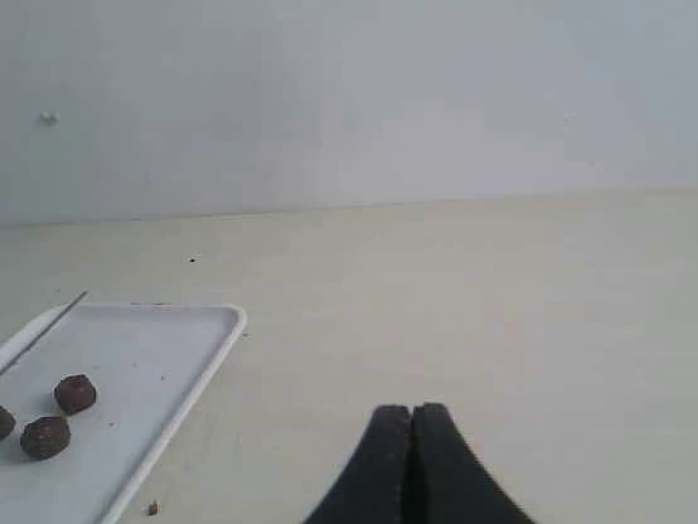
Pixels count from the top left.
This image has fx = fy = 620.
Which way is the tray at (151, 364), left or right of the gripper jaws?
Left

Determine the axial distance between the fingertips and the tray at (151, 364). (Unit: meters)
Roughly 0.316 m

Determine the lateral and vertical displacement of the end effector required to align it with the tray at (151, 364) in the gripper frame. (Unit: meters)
0.184 m to the left, then 0.150 m down

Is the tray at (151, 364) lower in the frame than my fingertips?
No

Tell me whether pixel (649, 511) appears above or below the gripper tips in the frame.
Below

